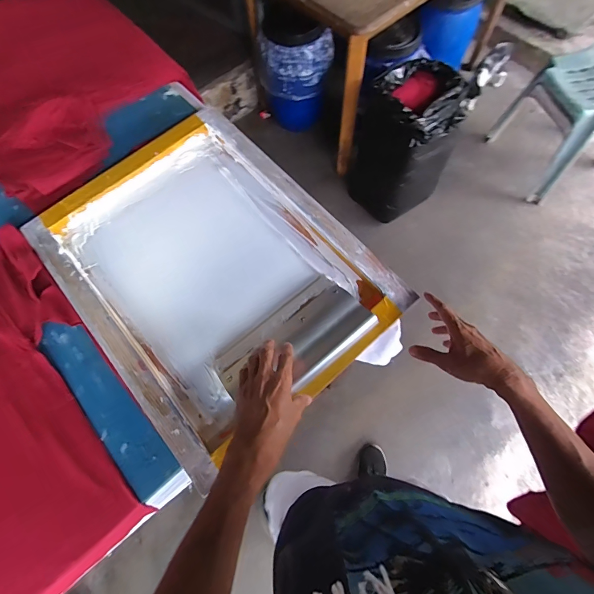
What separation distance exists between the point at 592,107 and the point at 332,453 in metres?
1.679

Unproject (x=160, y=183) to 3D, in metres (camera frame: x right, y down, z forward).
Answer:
(-0.288, -0.238, 0.741)

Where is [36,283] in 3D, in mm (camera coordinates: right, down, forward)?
(-475, -24, 642)

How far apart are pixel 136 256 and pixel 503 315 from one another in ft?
5.051

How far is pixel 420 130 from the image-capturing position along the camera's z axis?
124.2cm

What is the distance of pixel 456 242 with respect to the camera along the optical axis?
173.5cm

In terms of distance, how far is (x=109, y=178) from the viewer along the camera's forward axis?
2.358ft

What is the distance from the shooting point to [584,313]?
1596 millimetres

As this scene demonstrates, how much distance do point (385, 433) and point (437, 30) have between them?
1.717 meters

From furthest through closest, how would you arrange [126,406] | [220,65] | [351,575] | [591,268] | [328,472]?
[220,65], [591,268], [328,472], [126,406], [351,575]

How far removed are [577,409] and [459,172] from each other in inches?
47.44

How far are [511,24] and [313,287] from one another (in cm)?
242.2

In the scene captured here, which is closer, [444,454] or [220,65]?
[444,454]

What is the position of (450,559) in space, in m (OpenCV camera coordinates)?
(0.119, 0.204, 0.274)

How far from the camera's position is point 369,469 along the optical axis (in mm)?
1315

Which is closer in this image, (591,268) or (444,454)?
(444,454)

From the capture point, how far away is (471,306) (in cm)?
160.7

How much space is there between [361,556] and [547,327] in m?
1.625

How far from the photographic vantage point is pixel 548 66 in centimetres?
146.4

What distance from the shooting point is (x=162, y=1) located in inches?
82.53

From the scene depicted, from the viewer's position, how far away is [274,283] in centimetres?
65.4

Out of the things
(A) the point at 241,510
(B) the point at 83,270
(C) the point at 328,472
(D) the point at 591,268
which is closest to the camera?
(A) the point at 241,510

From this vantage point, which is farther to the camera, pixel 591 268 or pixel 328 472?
pixel 591 268
